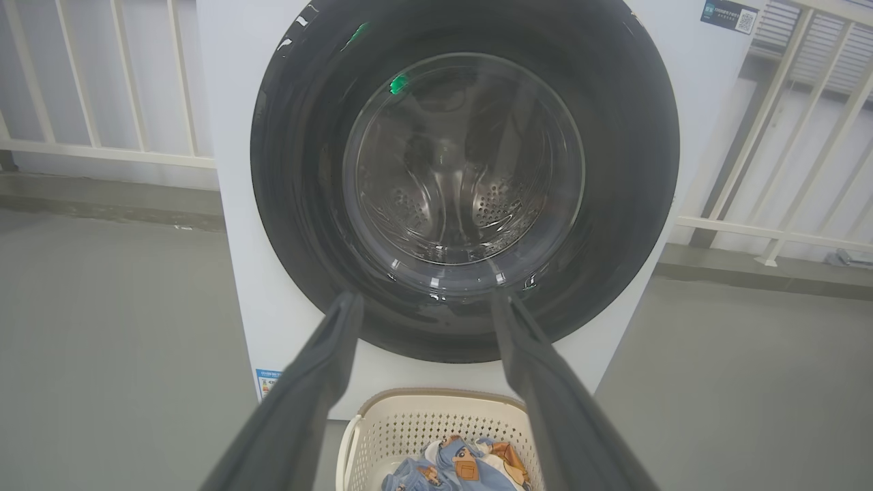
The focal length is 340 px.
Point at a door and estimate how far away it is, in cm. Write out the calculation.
Location: (635, 170)
Endpoints: (252, 181), (675, 181)
Size in pixels = 675 - 252 = 423 px
True size ≈ 47.8 cm
Distance from the camera = focal length · true size / size in pixels = 340 · 47.8 / 423 = 38.4 cm
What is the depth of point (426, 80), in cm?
37.0
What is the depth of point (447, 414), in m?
0.562
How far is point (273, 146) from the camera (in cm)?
36.1
